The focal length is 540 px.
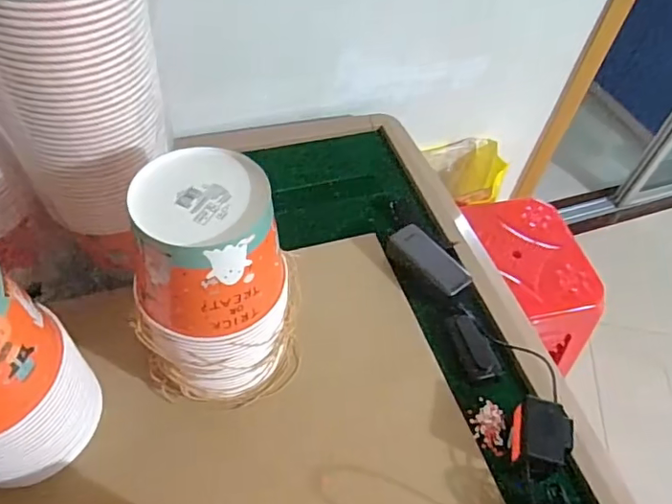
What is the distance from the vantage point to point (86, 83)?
0.515 m

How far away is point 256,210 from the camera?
504 mm

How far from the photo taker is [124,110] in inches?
21.91

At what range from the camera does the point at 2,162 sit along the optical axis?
59.9cm

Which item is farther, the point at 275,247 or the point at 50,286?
the point at 50,286

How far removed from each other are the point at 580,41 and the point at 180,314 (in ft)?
3.658

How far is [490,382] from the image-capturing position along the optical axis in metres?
0.713

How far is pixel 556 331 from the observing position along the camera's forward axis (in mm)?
1119

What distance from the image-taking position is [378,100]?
3.526 ft

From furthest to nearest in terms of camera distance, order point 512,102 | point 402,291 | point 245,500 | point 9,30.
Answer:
point 512,102
point 402,291
point 245,500
point 9,30

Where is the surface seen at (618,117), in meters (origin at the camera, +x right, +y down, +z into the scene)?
(1.319, -0.627, 2.509)

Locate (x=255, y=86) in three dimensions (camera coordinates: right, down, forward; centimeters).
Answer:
(-14.8, -30.3, 98.6)

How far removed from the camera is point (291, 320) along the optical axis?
26.20 inches

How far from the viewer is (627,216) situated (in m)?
2.206

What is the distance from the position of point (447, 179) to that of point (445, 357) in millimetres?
736

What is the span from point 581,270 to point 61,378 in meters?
0.907

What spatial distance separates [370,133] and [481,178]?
50.1 centimetres

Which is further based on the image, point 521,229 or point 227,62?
point 521,229

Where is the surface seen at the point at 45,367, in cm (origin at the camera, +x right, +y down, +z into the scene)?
(-28.2, 11.2, 52.1)

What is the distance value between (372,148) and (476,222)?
0.303 metres

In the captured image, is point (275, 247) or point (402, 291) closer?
point (275, 247)

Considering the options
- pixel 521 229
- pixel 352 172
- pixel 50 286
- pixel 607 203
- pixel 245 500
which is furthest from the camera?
pixel 607 203

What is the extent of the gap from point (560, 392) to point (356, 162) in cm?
49.5
